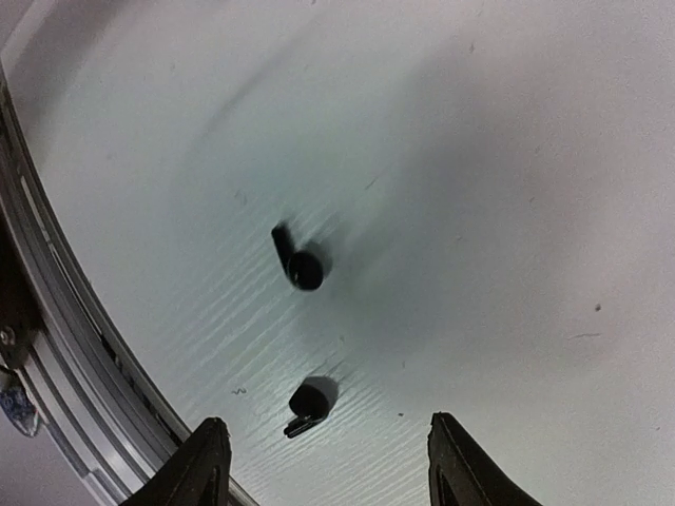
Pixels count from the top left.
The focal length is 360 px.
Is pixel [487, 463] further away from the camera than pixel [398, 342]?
No.
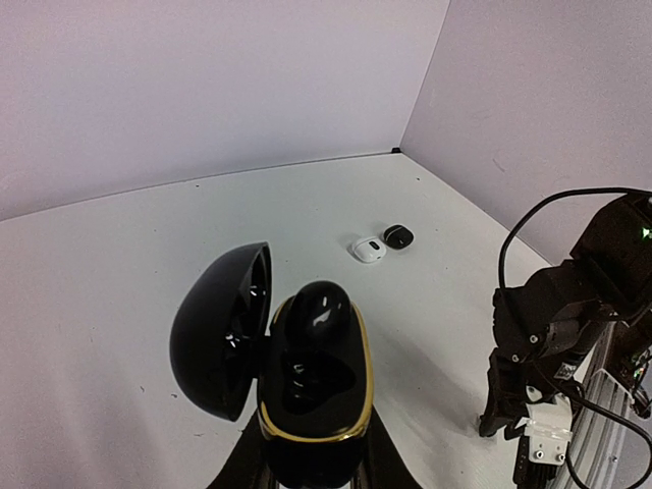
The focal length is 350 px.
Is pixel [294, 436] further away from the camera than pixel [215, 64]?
No.
